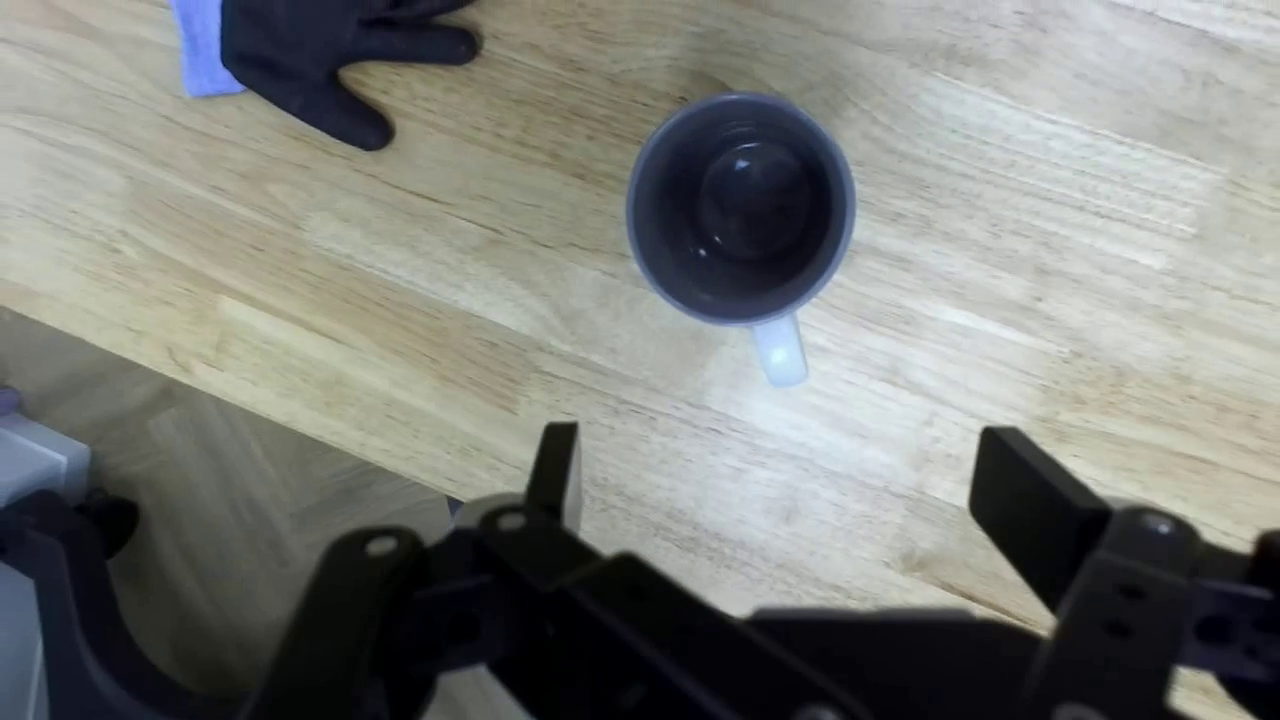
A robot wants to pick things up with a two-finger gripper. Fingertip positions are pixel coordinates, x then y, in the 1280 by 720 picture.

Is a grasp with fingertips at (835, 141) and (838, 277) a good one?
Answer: No

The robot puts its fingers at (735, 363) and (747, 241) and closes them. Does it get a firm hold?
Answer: Yes

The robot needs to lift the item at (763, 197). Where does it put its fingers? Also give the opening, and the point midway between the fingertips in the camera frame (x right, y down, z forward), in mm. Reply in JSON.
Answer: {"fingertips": [[638, 141], [866, 163]], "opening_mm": 90, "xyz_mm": [42, -84, 290]}

